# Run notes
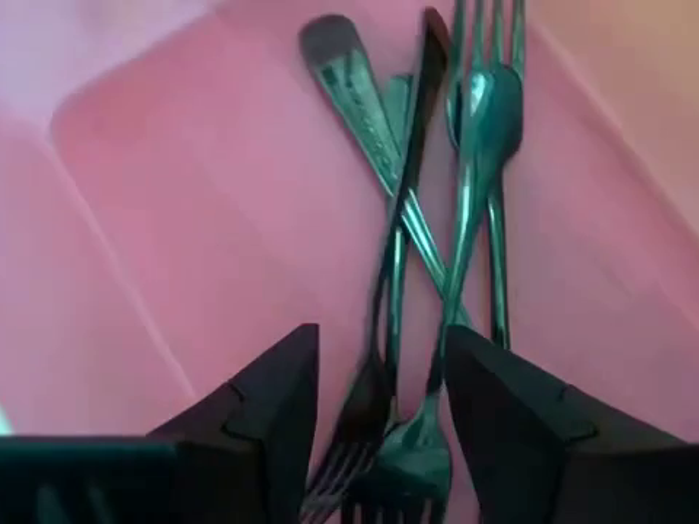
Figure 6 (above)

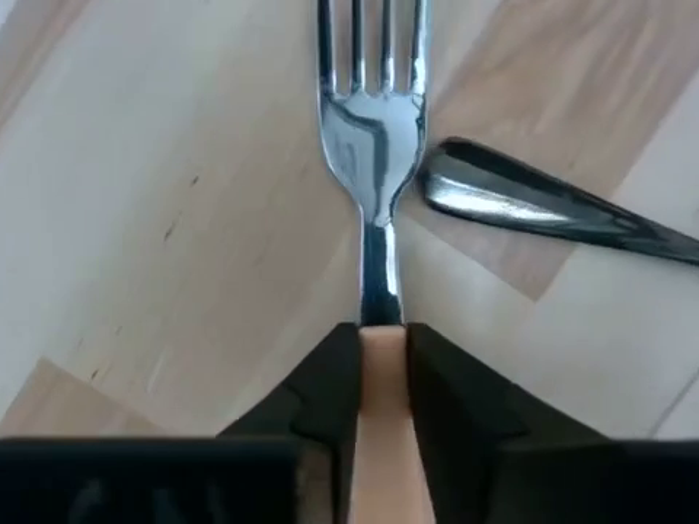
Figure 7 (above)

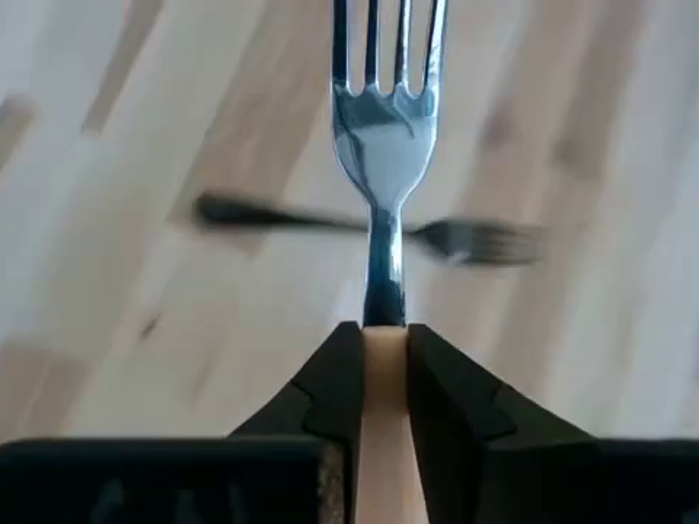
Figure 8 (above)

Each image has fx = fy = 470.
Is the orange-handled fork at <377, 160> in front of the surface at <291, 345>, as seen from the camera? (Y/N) Y
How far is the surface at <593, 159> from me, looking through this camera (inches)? 11.0 inches
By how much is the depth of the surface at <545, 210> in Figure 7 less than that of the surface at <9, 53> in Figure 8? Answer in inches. 4.8 inches
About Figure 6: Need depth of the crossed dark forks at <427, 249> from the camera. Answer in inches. 5.8 inches
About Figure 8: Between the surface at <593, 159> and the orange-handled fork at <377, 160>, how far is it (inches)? 9.0 inches
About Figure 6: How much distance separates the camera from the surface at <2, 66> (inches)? 6.6 inches
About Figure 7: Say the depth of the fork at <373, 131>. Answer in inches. 3.4 inches
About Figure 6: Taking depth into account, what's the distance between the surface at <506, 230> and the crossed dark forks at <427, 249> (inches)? 1.1 inches
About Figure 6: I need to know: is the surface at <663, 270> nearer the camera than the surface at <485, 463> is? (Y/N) N
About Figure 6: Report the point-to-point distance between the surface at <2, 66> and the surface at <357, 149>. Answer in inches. 5.2 inches
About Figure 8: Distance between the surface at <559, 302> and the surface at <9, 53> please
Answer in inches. 11.9 inches
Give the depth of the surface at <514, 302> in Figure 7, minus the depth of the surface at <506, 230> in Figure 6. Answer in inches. -2.3 inches
